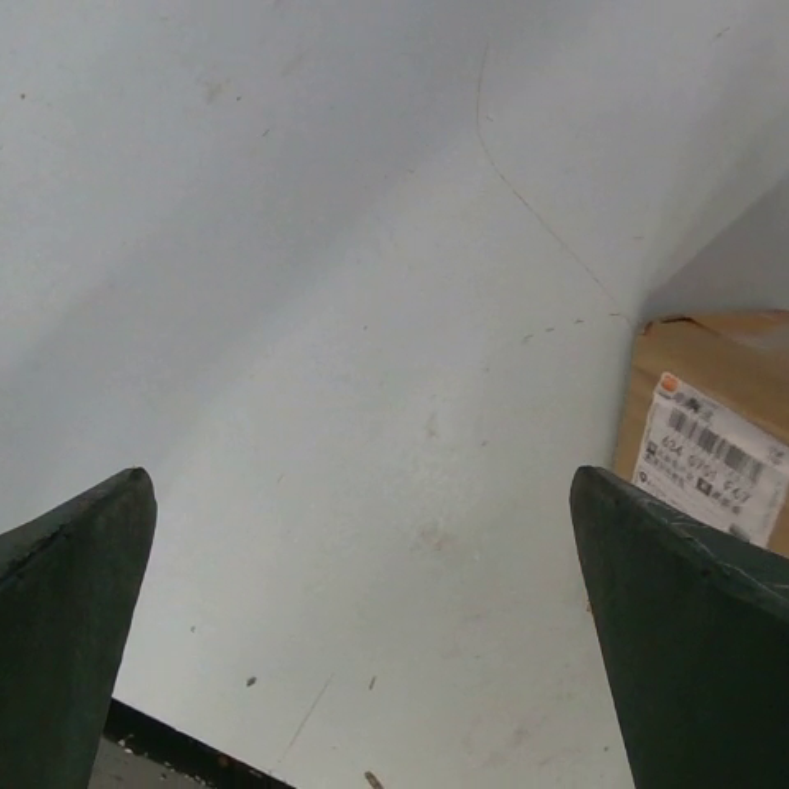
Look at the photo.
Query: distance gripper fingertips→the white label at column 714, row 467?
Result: 20 cm
